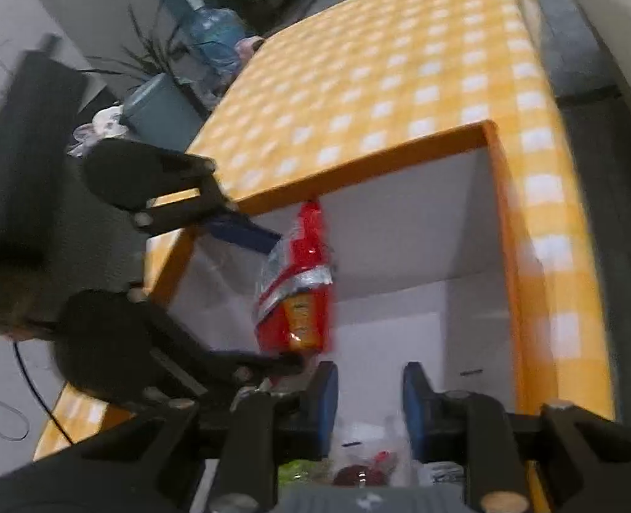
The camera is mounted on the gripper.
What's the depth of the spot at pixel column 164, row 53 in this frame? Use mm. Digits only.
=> 2225
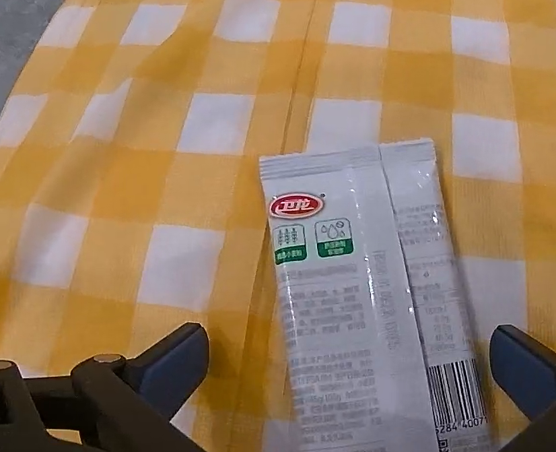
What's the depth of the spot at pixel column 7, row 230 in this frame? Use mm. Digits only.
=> 187
